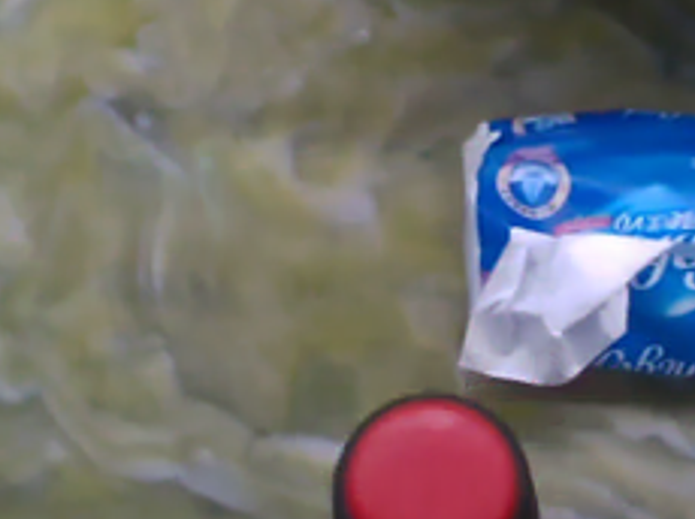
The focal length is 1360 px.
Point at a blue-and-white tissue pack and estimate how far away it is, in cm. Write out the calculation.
Location: (642, 212)
Endpoints: (639, 372), (646, 113)
Apparent span = sqrt((646 - 639)^2 + (372 - 113)^2) = 259 px
Physical span ≈ 10.7 cm
Depth = focal length * physical span / apparent span = 1360 * 10.7 / 259 = 56.2 cm
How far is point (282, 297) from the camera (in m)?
0.61
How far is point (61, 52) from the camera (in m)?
0.62
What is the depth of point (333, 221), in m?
0.61
